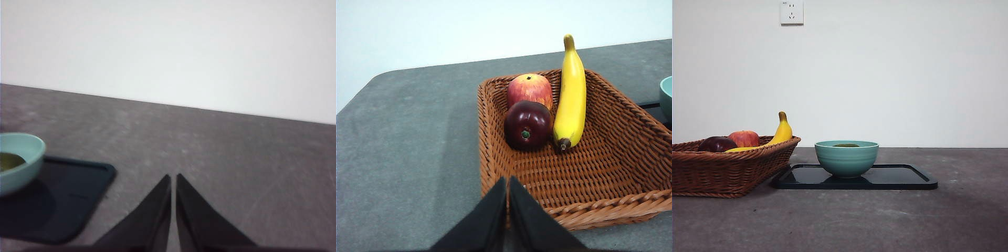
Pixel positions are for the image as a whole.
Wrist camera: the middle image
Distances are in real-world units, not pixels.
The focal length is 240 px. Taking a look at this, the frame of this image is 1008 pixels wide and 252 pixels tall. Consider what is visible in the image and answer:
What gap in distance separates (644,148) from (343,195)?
1.148 ft

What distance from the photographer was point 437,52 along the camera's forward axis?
2.163 feet

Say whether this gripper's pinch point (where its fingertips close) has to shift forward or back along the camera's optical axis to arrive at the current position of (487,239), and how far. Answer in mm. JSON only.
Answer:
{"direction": "back", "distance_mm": 51}

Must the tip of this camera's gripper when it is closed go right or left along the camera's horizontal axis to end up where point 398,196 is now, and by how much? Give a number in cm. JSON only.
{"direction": "left", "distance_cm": 12.7}

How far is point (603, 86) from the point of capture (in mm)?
349

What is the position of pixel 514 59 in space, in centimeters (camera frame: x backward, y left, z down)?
(-68.1, -1.8, -19.0)

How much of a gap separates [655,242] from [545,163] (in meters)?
0.132

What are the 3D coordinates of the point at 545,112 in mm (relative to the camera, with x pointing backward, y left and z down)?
(-299, -47, -18)

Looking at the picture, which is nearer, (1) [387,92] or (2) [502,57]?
(1) [387,92]

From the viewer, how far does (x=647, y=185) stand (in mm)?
249

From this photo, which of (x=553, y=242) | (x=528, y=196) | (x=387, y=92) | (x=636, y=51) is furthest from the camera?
(x=636, y=51)

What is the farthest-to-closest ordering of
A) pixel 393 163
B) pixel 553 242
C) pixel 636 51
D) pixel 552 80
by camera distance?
pixel 636 51 > pixel 552 80 > pixel 393 163 > pixel 553 242

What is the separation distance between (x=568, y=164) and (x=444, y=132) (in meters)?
0.203

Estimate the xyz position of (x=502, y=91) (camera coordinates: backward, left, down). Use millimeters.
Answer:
(-401, 10, -59)

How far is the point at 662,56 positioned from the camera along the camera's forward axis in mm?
608

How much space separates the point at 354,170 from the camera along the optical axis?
1.055 feet

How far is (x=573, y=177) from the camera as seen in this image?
0.272m

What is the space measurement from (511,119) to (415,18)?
48.0 centimetres

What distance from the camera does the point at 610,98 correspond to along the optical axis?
0.330 metres

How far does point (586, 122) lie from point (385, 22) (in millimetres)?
560

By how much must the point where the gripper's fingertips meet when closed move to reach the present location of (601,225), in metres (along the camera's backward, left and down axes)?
(-0.099, -0.085, 0.062)

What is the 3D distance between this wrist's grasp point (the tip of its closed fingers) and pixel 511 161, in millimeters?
171

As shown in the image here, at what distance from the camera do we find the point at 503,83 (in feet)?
1.324

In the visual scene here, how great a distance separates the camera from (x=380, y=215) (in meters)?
0.256

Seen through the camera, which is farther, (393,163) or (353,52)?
(353,52)

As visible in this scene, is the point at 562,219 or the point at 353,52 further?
the point at 353,52

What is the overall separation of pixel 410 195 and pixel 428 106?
8.94 inches
